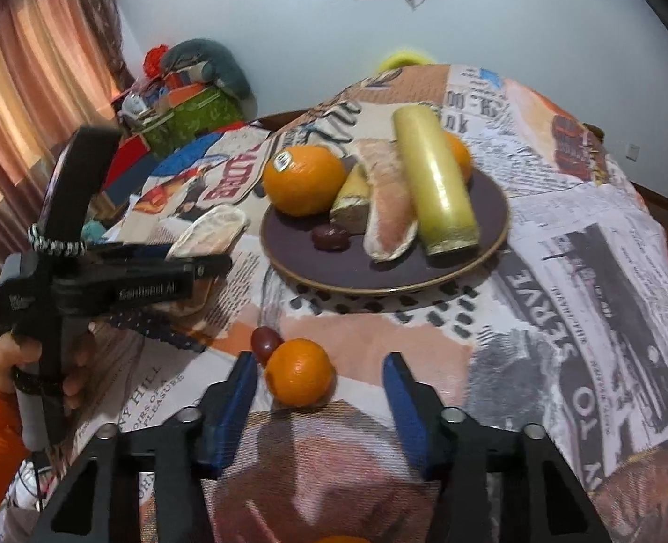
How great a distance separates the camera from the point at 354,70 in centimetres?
118.1

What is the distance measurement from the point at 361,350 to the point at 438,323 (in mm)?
45

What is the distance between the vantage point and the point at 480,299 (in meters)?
0.155

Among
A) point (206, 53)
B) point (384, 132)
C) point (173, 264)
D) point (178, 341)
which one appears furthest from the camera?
point (206, 53)

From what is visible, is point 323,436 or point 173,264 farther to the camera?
point 173,264

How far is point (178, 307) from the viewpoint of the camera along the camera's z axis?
18.8 centimetres

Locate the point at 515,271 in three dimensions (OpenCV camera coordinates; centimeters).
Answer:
(11.7, -0.2, 16.0)

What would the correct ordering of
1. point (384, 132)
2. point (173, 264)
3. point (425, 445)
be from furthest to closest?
point (384, 132) > point (173, 264) > point (425, 445)

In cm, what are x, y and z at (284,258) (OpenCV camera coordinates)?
(-3.4, -0.9, 19.8)

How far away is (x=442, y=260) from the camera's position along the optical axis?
170mm

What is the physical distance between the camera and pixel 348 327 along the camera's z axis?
16.5 cm

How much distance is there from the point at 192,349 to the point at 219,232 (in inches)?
4.14

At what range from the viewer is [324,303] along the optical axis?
0.184 metres

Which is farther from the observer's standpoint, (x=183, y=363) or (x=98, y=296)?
(x=183, y=363)

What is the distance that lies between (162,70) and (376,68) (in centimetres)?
126.4

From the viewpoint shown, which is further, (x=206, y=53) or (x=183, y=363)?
(x=206, y=53)

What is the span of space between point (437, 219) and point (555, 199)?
0.154 metres

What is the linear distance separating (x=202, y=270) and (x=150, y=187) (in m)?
0.884

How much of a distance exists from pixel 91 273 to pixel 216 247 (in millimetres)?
122

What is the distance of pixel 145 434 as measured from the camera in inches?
2.43

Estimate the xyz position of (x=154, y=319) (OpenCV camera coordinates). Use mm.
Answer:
(-141, 36, 195)

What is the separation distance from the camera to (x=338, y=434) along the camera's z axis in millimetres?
120

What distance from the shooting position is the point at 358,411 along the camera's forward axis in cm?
12.6
